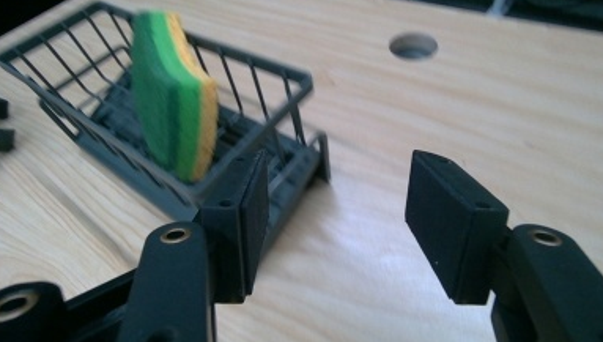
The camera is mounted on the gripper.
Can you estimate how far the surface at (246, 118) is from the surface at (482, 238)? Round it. 23 cm.
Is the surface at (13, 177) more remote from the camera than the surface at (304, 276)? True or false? True.
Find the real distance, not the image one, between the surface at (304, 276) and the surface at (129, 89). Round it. 24 cm.
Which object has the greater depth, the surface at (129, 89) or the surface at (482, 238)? The surface at (129, 89).
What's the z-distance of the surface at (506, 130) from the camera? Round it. 28 cm.
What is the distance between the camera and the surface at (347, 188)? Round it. 26 cm.
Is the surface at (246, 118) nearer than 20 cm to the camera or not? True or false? False.
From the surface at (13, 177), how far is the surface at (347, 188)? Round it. 31 cm.
